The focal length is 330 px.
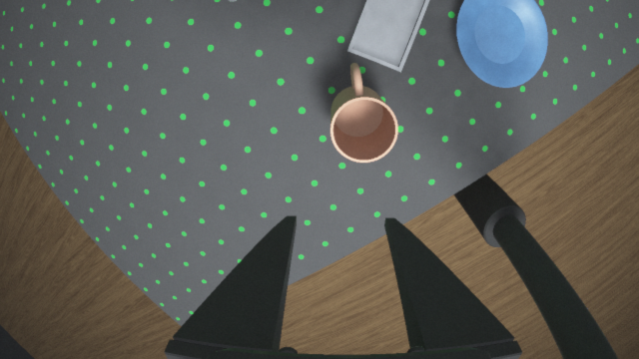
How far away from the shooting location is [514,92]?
1.440ft

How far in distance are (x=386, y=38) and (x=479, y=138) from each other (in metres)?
0.215

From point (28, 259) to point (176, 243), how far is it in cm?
213.5

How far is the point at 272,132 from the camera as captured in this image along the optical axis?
0.484 meters

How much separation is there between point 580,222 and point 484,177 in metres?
1.286

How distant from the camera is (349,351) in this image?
172.3cm

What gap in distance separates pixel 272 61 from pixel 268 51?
16 millimetres

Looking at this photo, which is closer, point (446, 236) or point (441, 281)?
point (441, 281)

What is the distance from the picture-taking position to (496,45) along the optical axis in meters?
0.409

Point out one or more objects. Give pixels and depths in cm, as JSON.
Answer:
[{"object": "mug", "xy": [361, 122], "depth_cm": 46.9}, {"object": "plate", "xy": [502, 40], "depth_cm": 40.5}, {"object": "tray", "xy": [387, 31], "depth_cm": 41.4}]

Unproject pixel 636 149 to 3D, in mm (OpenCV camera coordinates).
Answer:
(1688, -162, 1143)

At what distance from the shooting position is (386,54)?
42.8 centimetres

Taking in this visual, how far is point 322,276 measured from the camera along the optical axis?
1.485 meters

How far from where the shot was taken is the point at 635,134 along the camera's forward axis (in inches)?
43.78

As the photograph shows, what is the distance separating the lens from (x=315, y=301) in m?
1.555

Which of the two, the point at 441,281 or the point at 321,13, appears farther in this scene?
the point at 321,13

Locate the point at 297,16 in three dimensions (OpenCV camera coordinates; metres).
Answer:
(-0.031, -0.227, 0.414)

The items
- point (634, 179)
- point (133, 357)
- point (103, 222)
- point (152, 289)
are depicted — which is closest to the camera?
point (103, 222)
